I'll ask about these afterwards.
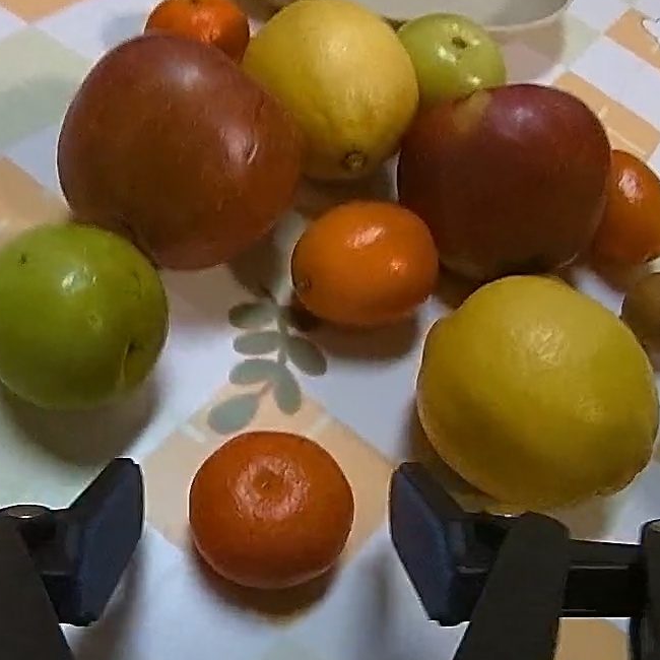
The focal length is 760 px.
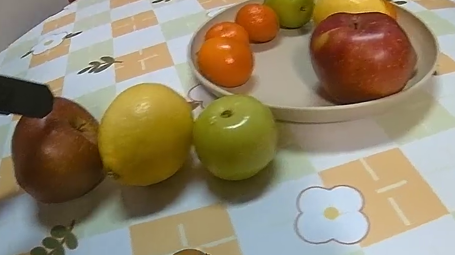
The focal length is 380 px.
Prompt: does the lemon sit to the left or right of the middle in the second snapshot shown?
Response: left

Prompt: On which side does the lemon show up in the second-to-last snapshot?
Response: right

